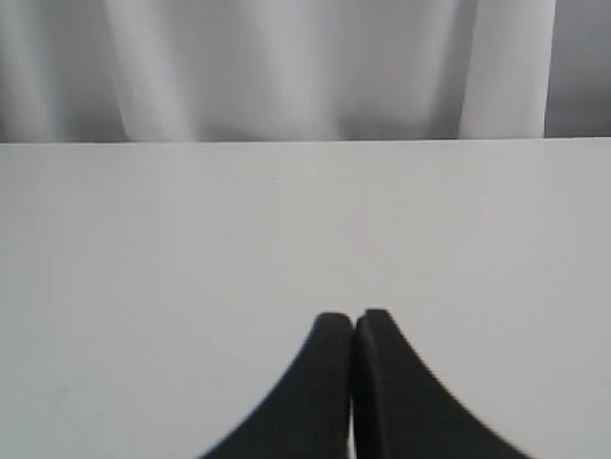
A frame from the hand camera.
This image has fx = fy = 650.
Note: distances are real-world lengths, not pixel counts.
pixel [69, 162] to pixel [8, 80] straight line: 0.120 m
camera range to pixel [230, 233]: 0.511 m
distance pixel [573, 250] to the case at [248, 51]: No case visible
